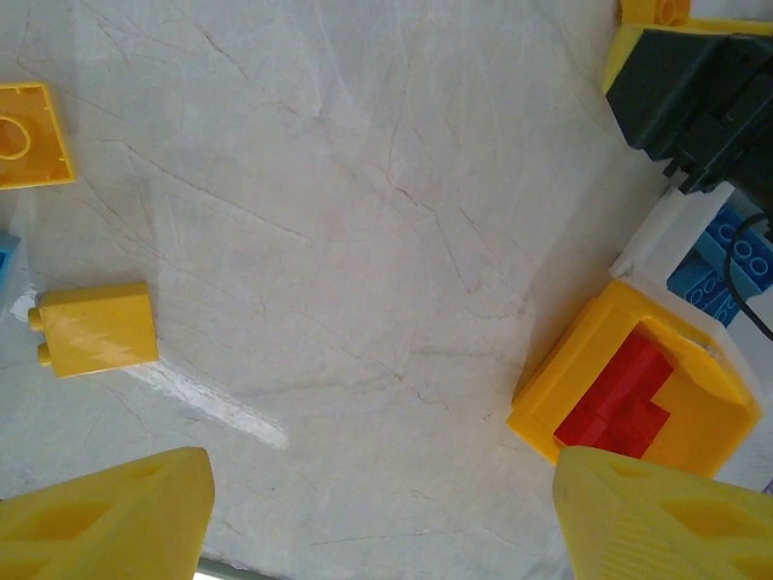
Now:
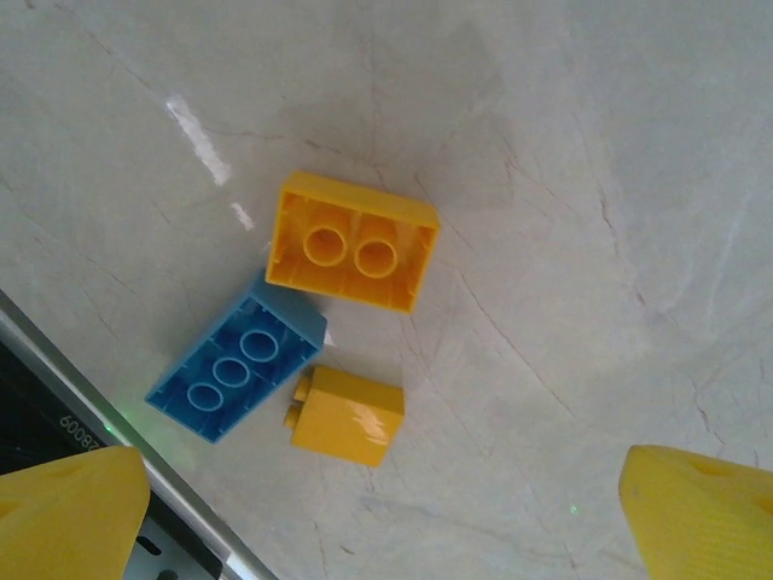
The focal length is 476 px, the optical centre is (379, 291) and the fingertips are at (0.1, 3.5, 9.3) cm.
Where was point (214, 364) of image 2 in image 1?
out of view
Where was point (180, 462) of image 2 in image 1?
out of view
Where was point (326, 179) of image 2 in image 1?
out of view
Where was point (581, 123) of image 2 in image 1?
out of view
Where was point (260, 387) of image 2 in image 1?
out of view
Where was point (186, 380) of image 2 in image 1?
out of view
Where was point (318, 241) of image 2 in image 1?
out of view
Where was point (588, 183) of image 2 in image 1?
[183, 22]
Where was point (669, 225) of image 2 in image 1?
[271, 37]
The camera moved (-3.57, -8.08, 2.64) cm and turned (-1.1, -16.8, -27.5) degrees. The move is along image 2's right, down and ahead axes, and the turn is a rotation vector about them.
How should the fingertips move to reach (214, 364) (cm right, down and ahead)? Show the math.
Same point in image 1: out of view, so can't triangulate
Depth ≈ 16.5 cm
Right of the camera = (x - centre x) · depth / focal length = (214 - 379) · 16.5 / 476 = -5.7 cm
Down from the camera = (y - centre y) · depth / focal length = (364 - 291) · 16.5 / 476 = 2.5 cm
From the fingertips = (right, down, depth) - fingertips = (-5.7, 2.5, 16.5) - (0.1, 3.5, 9.3) = (-5.8, -1.0, 7.2) cm
Between the fingers? no
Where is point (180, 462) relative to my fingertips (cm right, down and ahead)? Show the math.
Same point in image 1: out of view, so can't triangulate
Depth ≈ 21.9 cm
Right of the camera = (x - centre x) · depth / focal length = (180 - 379) · 21.9 / 476 = -9.2 cm
Down from the camera = (y - centre y) · depth / focal length = (462 - 291) · 21.9 / 476 = 7.9 cm
From the fingertips = (right, down, depth) - fingertips = (-9.2, 7.9, 21.9) - (0.1, 3.5, 9.3) = (-9.3, 4.4, 12.6) cm
Between the fingers? no
